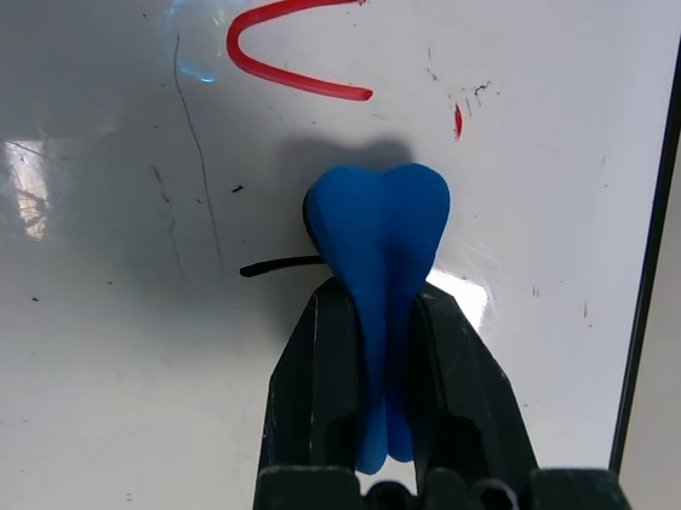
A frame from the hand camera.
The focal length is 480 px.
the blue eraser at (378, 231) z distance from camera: 4.3 inches.
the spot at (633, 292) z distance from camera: 6.1 inches.
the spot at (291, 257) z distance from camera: 5.1 inches.
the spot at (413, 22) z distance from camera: 4.7 inches.
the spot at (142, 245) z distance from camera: 4.8 inches.
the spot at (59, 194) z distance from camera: 4.6 inches.
